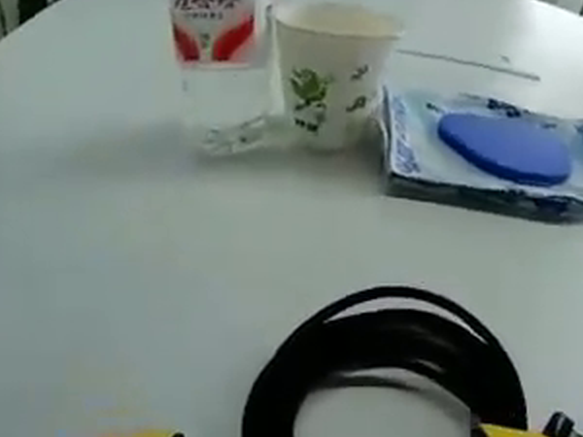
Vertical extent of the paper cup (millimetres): 81
